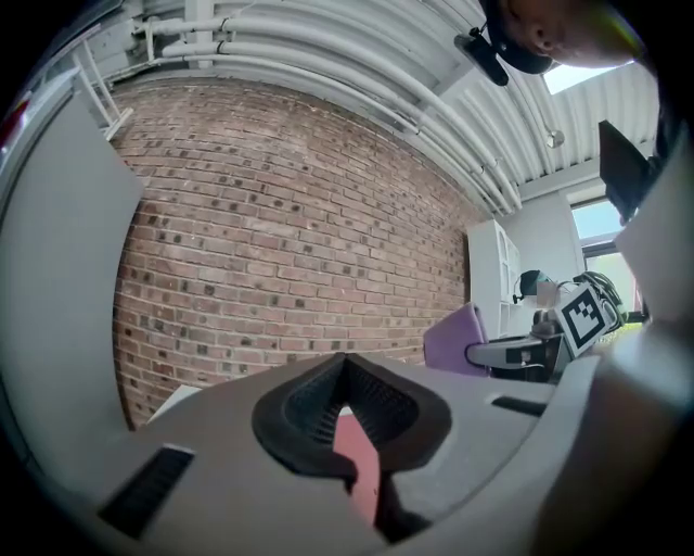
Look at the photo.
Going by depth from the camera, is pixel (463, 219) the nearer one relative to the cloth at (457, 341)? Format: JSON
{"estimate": false}
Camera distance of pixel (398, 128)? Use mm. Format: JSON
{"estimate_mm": 1058}
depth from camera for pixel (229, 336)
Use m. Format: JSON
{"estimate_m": 0.532}
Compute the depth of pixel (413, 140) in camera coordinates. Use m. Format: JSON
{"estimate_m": 1.134}
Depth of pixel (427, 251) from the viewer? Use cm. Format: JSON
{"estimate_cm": 105.3}
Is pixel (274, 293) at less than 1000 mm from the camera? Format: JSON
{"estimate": true}
